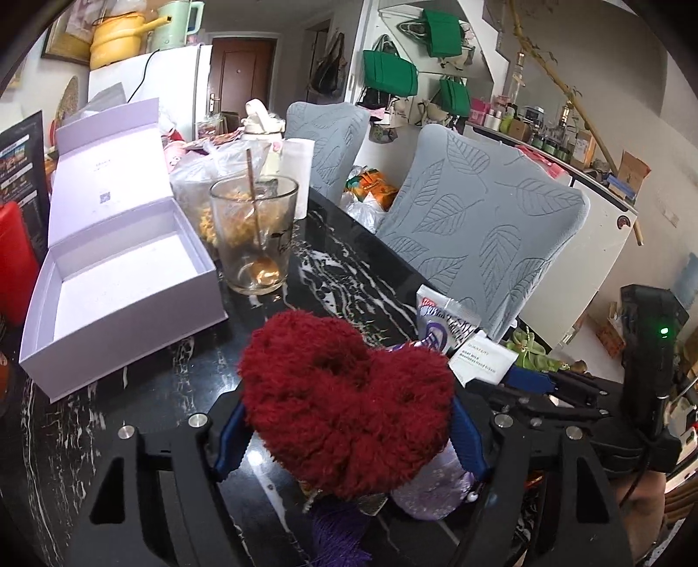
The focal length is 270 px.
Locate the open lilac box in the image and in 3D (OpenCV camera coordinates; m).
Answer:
[122, 279], at (-0.283, -0.019, 0.248)

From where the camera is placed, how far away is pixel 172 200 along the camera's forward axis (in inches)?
12.23

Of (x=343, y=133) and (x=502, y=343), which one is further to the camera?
(x=502, y=343)

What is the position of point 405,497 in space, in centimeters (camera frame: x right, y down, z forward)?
(3.5, 12.2, 12.5)

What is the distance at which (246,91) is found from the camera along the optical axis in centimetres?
272.3

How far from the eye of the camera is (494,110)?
1.175 metres

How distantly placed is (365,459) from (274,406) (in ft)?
0.106

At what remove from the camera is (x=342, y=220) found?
44.7 centimetres

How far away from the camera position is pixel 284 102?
2.720 metres

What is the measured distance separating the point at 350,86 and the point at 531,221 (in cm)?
178.9

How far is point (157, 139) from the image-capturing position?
12.79 inches

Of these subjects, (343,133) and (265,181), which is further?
(343,133)

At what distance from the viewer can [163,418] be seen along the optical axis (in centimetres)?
15.3

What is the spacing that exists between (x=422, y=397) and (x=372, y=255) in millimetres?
300

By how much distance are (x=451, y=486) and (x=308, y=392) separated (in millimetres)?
124

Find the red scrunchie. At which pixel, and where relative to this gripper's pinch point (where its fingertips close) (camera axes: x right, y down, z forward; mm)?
(344, 401), offset (-1, -1, -50)

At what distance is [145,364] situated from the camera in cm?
18.3

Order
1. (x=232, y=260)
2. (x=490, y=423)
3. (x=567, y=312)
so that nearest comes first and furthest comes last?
(x=490, y=423) < (x=232, y=260) < (x=567, y=312)

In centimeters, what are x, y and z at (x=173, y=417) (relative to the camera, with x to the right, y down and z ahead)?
(-13.3, 9.3, 15.7)
